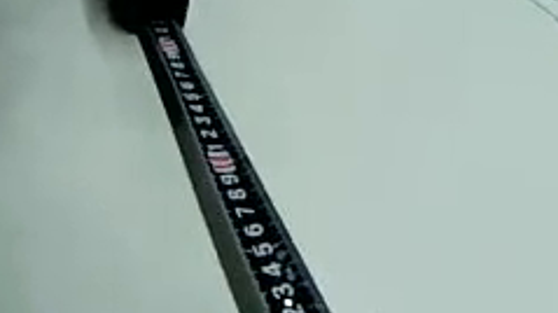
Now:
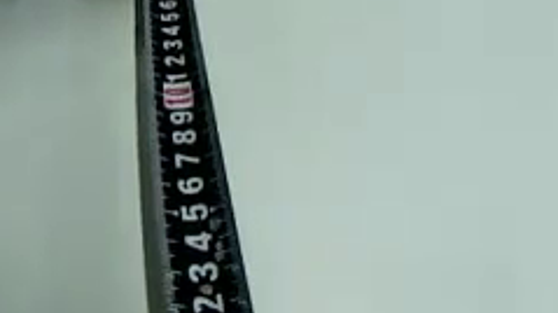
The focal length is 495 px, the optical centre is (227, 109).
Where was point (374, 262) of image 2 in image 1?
[380, 217]
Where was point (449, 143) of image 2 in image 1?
[413, 131]
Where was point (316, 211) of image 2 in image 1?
[330, 189]
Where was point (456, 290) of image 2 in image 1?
[443, 229]
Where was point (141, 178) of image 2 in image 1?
[194, 183]
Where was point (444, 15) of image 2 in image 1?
[390, 39]
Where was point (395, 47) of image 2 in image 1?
[358, 68]
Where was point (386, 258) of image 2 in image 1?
[388, 213]
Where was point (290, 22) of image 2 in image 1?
[274, 57]
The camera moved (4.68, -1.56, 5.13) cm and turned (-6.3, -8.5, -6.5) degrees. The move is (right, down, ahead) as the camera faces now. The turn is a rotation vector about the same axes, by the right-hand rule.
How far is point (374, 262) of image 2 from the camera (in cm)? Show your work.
Match in image 1: (380, 217)
Lens distortion: too large to triangulate
Depth ≈ 15.5 cm
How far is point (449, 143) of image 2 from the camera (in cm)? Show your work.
Match in image 1: (413, 131)
Lens distortion: too large to triangulate
Depth ≈ 19.0 cm
